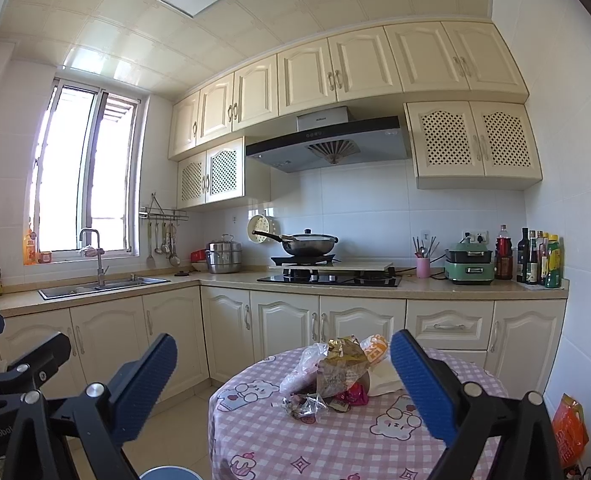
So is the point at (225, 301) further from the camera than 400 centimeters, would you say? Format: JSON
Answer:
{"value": false}
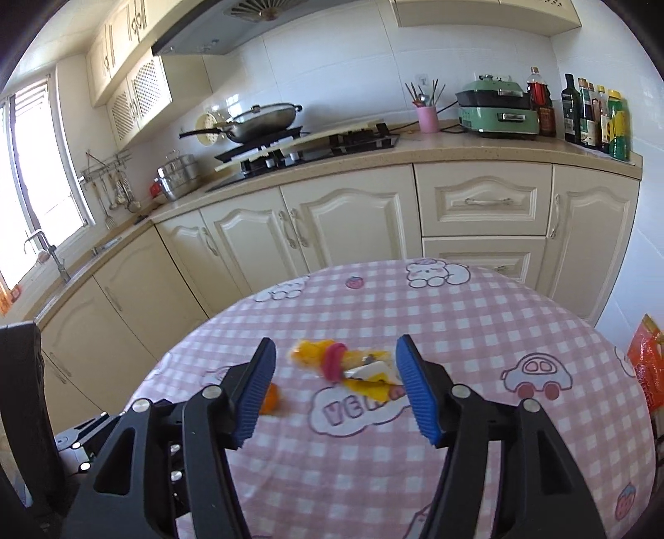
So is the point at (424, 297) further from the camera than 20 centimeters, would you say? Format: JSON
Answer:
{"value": true}
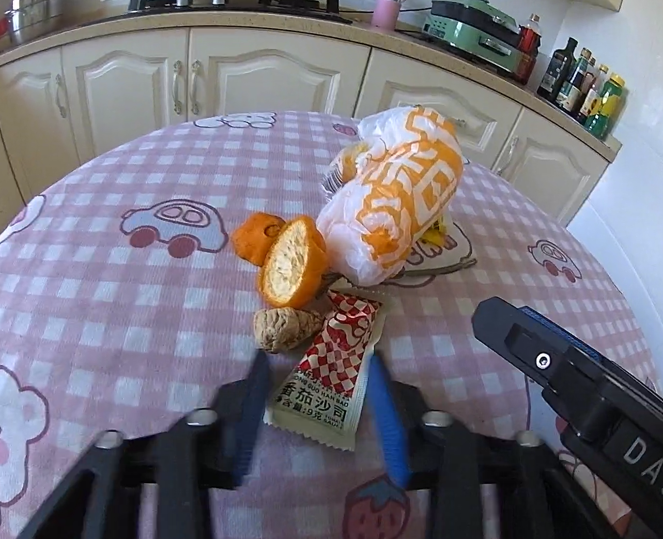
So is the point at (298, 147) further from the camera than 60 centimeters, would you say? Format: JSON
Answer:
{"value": false}
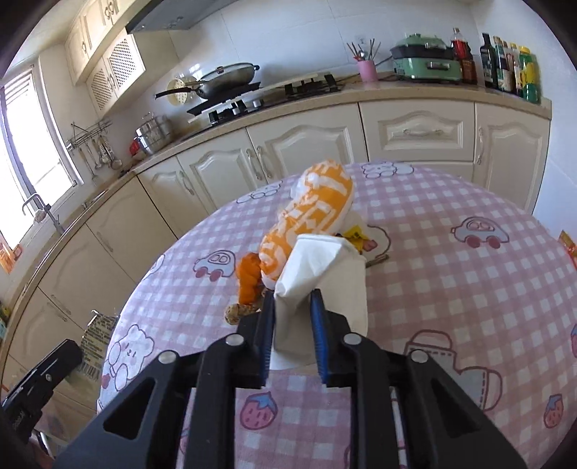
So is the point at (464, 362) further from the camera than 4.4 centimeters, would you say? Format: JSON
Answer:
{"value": true}
